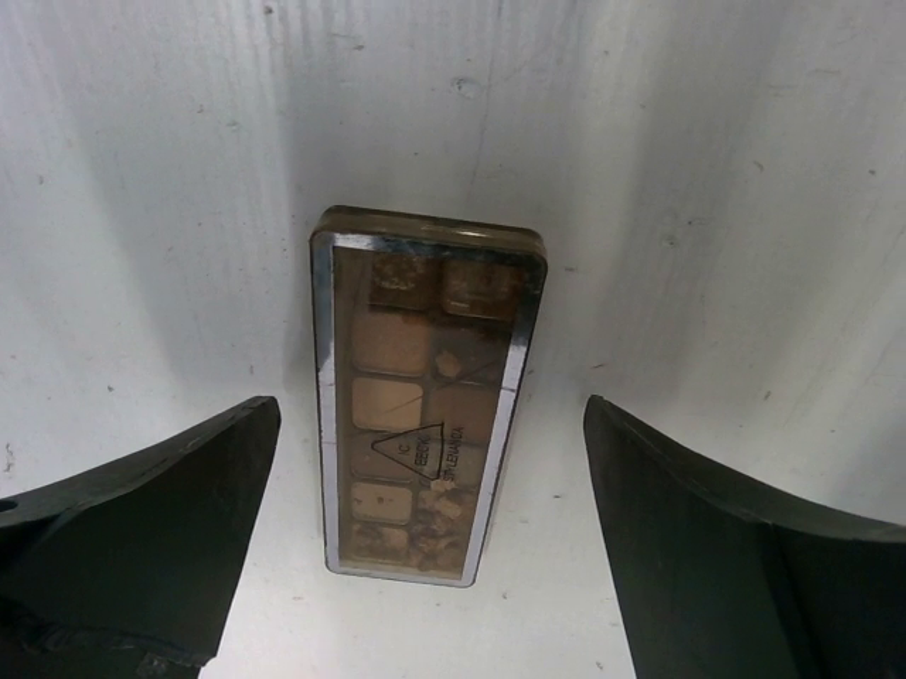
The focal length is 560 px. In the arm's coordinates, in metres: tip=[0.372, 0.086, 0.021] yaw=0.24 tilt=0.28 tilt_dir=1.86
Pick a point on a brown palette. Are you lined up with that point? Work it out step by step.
Brown palette: pixel (426, 396)
Going straight down, the gripper lands at: (430, 409)
Gap right in the image ≈ -0.001 m
Gap up in the image ≈ 0.006 m
Image right, in the arm's axes = (cos(yaw), sin(yaw)) = (cos(0.24), sin(0.24)) = (0.971, 0.238)
Image up, in the arm's axes = (-sin(yaw), cos(yaw)) = (-0.238, 0.971)
Move = gap right × image right + gap up × image up = -0.001 × (0.971, 0.238) + 0.006 × (-0.238, 0.971) = (-0.002, 0.006) m
New position = tip + move = (0.372, 0.086) + (-0.002, 0.006) = (0.370, 0.092) m
Distance to move = √((-0.002)² + 0.006²) = 0.006 m
Lined up (within 0.02 m)? 0.006 < 0.02, so yes
